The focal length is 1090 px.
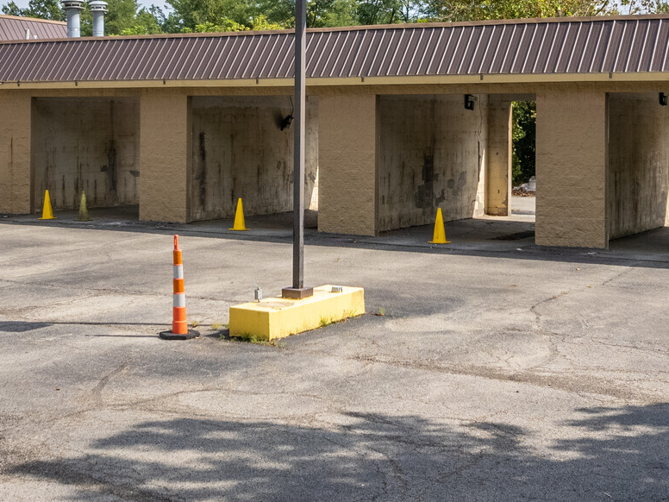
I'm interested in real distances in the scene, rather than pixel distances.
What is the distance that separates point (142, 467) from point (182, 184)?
1740cm

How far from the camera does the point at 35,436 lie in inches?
346

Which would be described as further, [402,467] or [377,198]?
[377,198]

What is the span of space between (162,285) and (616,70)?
8936 mm

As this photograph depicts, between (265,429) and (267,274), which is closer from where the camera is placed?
(265,429)

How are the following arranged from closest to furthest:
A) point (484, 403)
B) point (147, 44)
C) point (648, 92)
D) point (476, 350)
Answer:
point (484, 403), point (476, 350), point (648, 92), point (147, 44)

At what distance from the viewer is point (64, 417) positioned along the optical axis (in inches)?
367

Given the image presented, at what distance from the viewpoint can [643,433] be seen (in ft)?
28.5

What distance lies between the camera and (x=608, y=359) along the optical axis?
444 inches

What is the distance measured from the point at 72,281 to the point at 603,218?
9.95 meters

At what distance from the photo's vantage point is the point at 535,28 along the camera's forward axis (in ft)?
67.9

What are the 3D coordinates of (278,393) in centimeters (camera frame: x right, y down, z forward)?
(-50, 125, 993)

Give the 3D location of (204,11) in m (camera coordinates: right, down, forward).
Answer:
(-8.89, -16.40, 73.97)

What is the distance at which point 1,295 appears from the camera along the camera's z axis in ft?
50.2

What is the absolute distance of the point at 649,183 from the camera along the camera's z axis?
82.9 ft

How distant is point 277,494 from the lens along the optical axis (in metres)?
7.40

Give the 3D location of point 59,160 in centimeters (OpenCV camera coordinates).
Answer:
(-714, -239, 2856)

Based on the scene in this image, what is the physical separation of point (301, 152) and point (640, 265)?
331 inches

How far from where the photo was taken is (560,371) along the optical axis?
35.2 feet

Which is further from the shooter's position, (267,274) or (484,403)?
(267,274)

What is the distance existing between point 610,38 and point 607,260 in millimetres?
4090

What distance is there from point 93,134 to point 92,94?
4278mm

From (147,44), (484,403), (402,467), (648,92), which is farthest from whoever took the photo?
(147,44)
